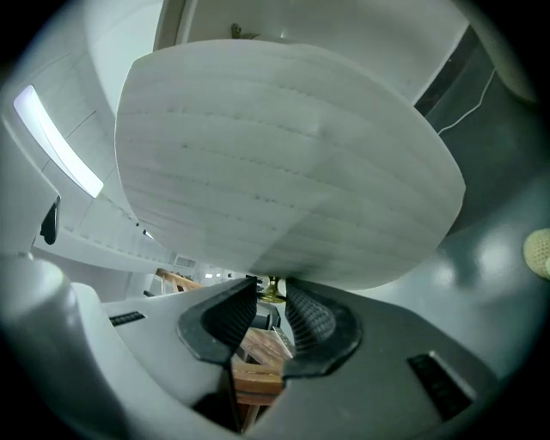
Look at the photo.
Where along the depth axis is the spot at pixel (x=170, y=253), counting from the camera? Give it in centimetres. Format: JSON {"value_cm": 272}
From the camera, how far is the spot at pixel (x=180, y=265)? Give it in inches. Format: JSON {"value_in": 118}
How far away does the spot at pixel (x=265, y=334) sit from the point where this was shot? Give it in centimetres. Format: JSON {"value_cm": 121}
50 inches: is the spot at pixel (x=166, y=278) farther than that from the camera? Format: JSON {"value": true}
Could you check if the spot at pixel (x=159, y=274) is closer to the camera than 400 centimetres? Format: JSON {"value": true}
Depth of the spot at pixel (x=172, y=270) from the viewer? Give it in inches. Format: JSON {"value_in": 105}
